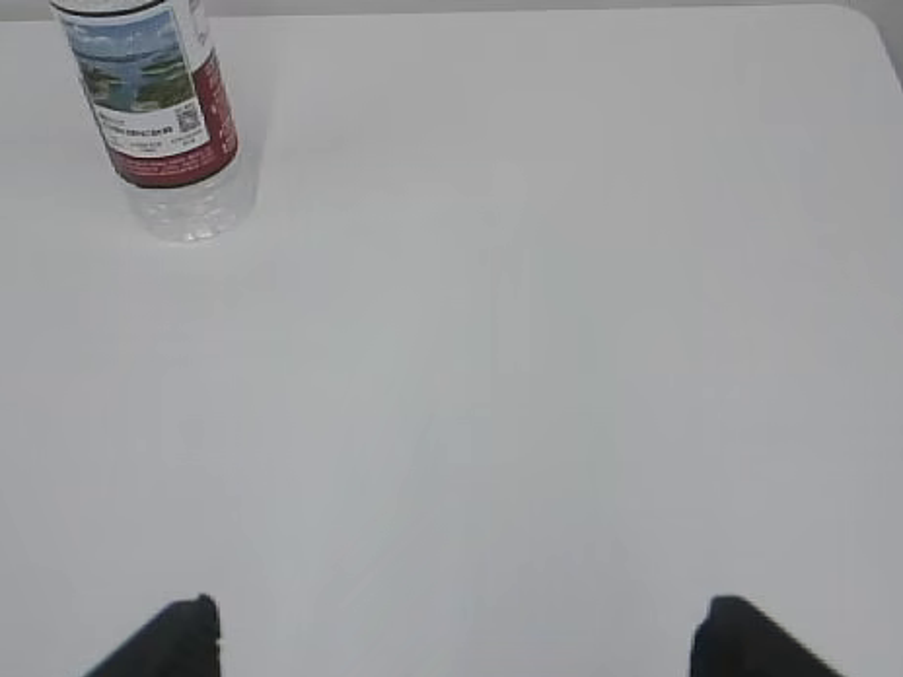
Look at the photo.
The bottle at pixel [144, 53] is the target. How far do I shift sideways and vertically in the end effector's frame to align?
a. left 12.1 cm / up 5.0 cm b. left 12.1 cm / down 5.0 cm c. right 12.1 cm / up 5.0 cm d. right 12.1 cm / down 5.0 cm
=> a
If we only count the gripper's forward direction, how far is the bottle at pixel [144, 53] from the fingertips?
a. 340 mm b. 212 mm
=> a
